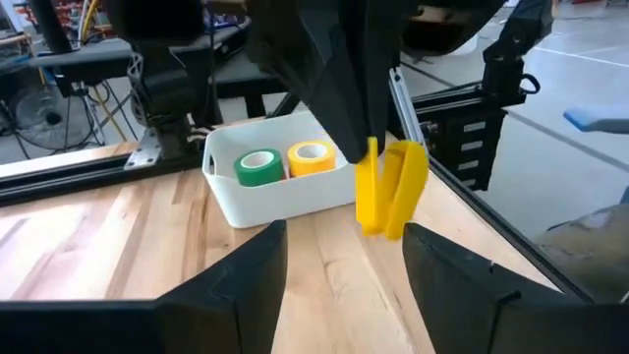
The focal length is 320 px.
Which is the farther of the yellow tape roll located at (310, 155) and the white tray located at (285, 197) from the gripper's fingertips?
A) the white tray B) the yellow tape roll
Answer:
B) the yellow tape roll
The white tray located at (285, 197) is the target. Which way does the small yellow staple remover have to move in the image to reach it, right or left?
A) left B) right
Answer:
A) left
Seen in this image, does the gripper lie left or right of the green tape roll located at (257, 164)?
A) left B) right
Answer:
B) right
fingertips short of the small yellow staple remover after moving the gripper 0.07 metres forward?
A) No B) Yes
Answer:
A) No
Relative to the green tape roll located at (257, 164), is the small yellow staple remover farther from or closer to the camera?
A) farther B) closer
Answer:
B) closer
